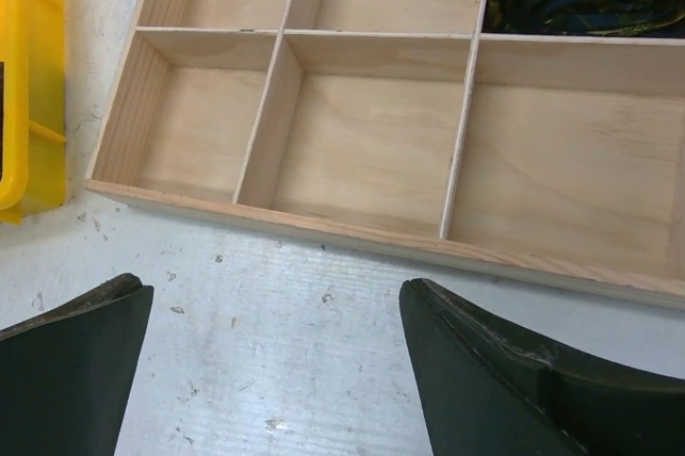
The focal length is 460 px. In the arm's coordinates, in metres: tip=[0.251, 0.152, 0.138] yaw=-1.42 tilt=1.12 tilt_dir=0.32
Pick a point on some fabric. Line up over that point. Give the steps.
Fabric: pixel (666, 4)
Spot straight below the gripper: (352, 305)
Gap right in the image ≈ 0.163 m
Gap up in the image ≈ 0.137 m
Image right, in the arm's axes = (cos(yaw), sin(yaw)) = (cos(-1.42), sin(-1.42)) = (0.150, -0.989)
Image up, in the arm's axes = (-sin(yaw), cos(yaw)) = (0.989, 0.150)
Move = gap right × image right + gap up × image up = 0.163 × (0.150, -0.989) + 0.137 × (0.989, 0.150) = (0.160, -0.141) m
Target = tip + move = (0.251, 0.152) + (0.160, -0.141) = (0.411, 0.011) m
Distance to move = √(0.160² + (-0.141)²) = 0.213 m
Already lined up (within 0.02 m)? 0.213 ≥ 0.02, so no
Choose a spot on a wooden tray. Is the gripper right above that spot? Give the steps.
Wooden tray: pixel (327, 118)
Spot straight below the gripper: (352, 305)
Gap right in the image ≈ -0.011 m
Gap up in the image ≈ 0.120 m
Image right, in the arm's axes = (cos(yaw), sin(yaw)) = (cos(-1.42), sin(-1.42)) = (0.150, -0.989)
Image up, in the arm's axes = (-sin(yaw), cos(yaw)) = (0.989, 0.150)
Move = gap right × image right + gap up × image up = -0.011 × (0.150, -0.989) + 0.120 × (0.989, 0.150) = (0.117, 0.029) m
Target = tip + move = (0.251, 0.152) + (0.117, 0.029) = (0.368, 0.181) m
Distance to move = √(0.117² + 0.029²) = 0.121 m
Lined up (within 0.02 m)? 0.121 ≥ 0.02, so no
